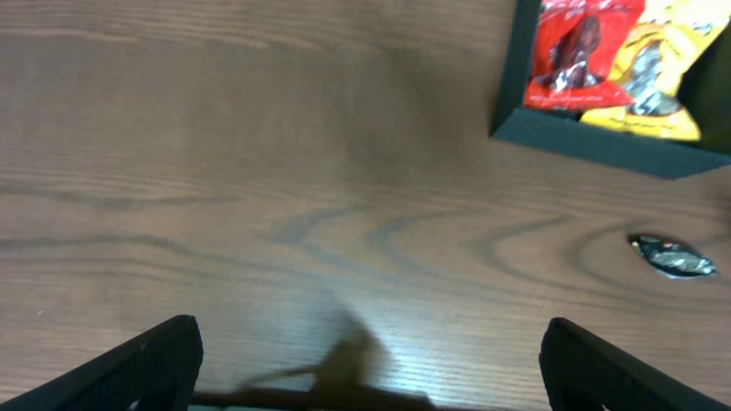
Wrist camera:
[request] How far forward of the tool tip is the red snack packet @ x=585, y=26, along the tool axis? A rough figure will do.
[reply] 32 cm
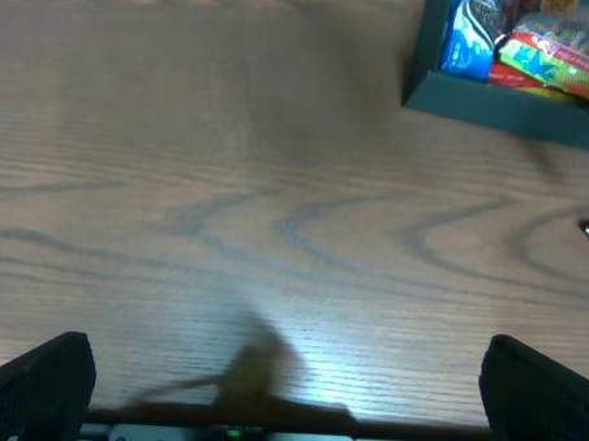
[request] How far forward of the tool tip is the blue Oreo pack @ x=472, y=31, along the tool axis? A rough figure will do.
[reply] 27 cm
